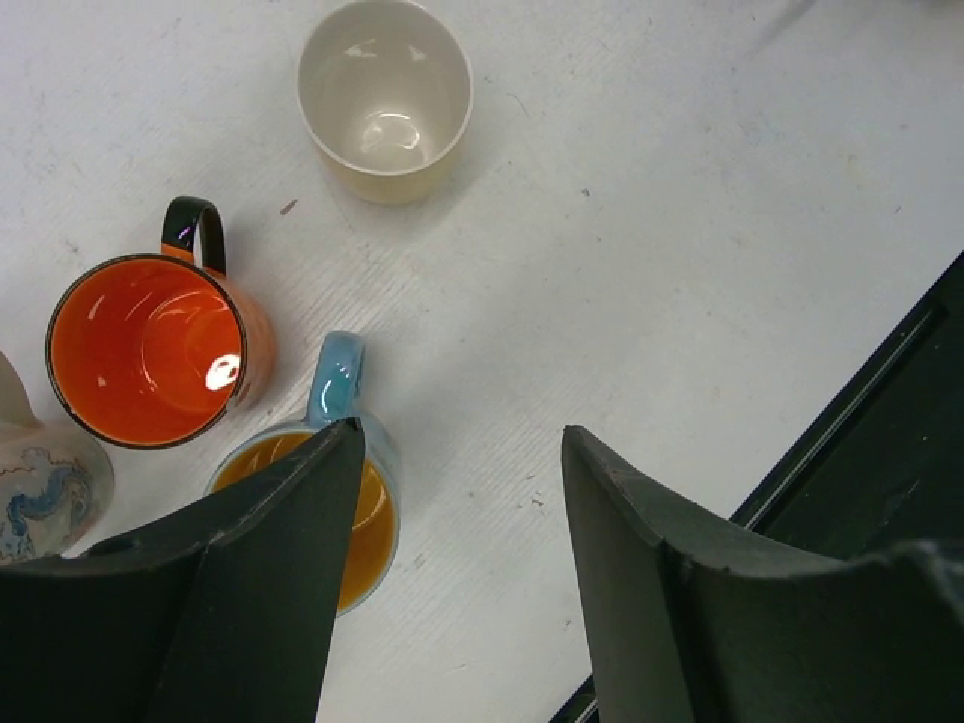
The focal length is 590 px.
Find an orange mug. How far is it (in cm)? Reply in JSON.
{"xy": [143, 356], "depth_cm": 33.5}
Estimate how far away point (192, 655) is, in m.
0.07
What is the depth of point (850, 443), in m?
0.41
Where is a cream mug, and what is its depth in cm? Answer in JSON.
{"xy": [384, 97], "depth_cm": 34.5}
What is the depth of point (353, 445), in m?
0.14
